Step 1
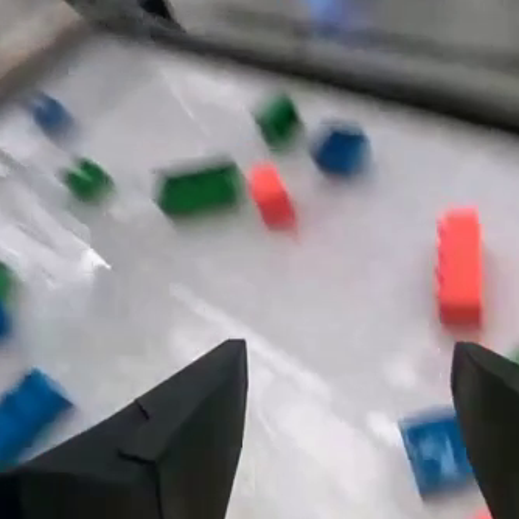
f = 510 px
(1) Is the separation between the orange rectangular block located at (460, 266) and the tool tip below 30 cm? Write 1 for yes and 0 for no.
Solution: 1
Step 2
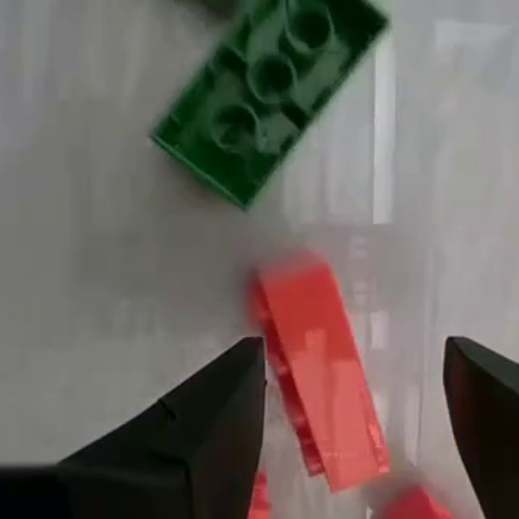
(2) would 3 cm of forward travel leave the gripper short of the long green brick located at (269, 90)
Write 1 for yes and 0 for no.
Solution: 1
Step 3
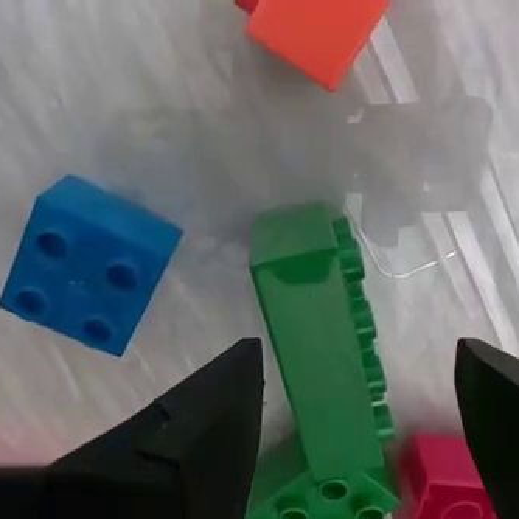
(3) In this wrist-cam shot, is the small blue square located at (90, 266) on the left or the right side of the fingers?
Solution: left
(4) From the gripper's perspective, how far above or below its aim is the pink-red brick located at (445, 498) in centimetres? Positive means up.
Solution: -5.9
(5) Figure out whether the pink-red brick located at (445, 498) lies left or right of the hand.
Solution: right
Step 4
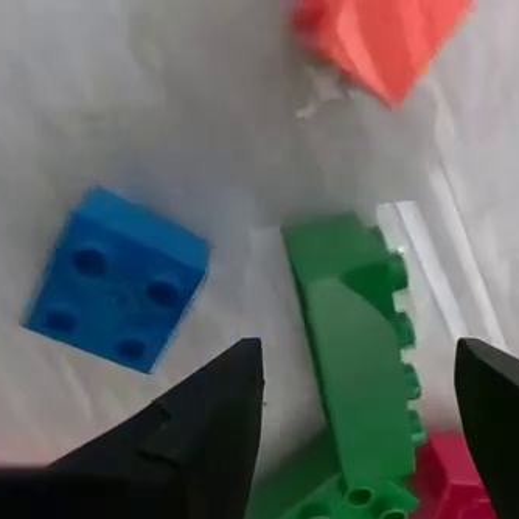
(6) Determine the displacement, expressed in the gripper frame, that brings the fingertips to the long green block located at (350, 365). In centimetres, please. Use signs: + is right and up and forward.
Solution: (+0.0, -0.4, +0.7)
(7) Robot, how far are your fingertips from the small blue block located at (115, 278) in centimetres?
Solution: 5.7
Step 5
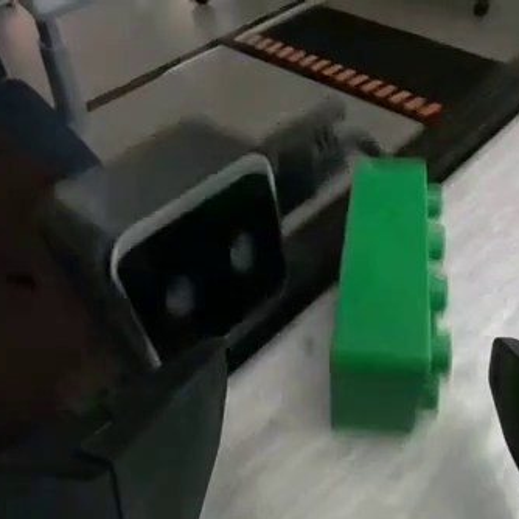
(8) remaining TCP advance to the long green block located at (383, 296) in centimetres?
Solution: 0.7
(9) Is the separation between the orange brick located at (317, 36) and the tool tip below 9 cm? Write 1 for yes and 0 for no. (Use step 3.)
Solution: 1
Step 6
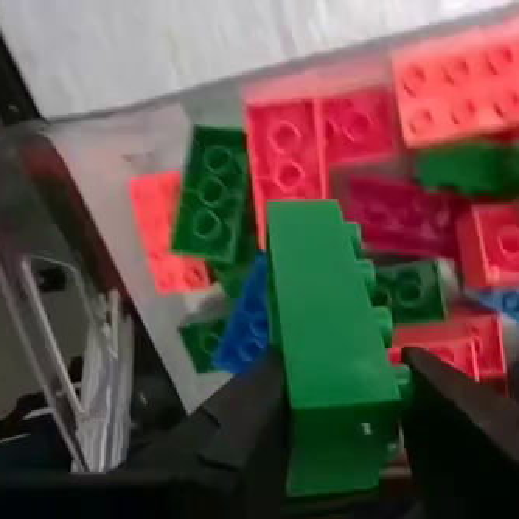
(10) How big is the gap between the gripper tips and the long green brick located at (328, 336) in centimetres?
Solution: 1.7
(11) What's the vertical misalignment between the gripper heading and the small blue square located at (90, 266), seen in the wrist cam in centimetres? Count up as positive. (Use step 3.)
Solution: +1.7
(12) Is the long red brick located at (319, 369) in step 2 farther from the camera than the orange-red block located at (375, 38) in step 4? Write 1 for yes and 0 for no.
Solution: 1
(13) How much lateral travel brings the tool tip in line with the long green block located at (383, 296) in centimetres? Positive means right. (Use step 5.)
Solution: +0.7
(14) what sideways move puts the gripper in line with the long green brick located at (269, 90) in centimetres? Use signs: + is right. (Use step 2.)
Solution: -2.0
